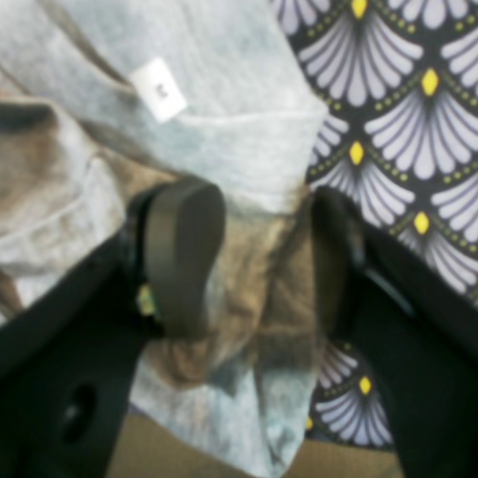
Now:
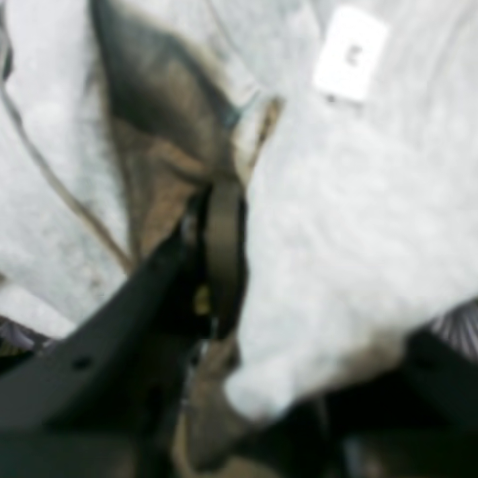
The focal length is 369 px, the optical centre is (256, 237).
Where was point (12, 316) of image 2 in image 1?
out of view
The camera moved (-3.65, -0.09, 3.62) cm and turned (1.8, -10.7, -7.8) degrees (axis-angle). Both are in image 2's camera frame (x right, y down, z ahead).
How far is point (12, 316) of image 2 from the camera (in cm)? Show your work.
Match in image 1: out of view, so can't triangulate
Depth ≈ 17.4 cm
